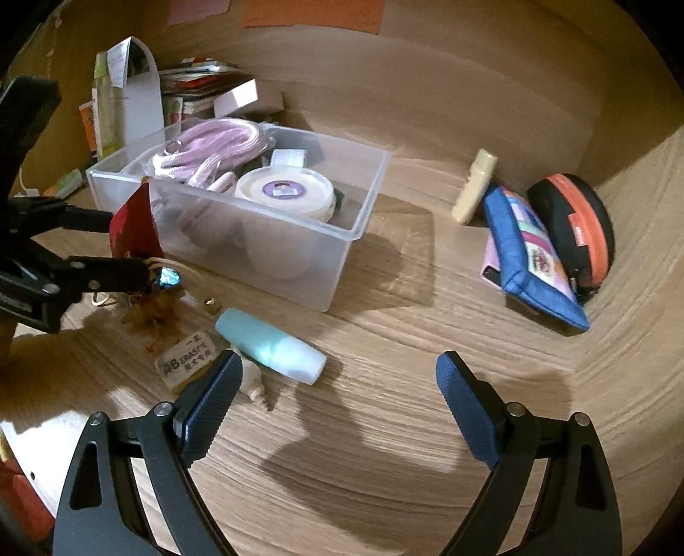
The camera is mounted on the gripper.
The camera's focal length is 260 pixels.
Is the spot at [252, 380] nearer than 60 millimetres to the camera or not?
Nope.
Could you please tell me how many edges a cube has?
Twelve edges
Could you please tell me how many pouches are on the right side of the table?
There are two pouches on the right side of the table.
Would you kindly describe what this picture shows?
A gripper is held over a wood-grain table with a clear bin of items, a mint-green tube, a cream cylinder, two pouches and other small objects on it.
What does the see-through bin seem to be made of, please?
Clear plastic
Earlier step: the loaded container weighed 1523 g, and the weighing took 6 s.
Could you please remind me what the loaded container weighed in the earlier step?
The loaded container weighed 1523 g.
